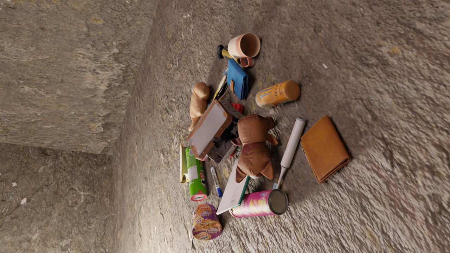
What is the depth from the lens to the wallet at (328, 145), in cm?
76.9
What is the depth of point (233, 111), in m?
1.136
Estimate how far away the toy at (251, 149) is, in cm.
95.0
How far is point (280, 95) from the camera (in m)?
0.917
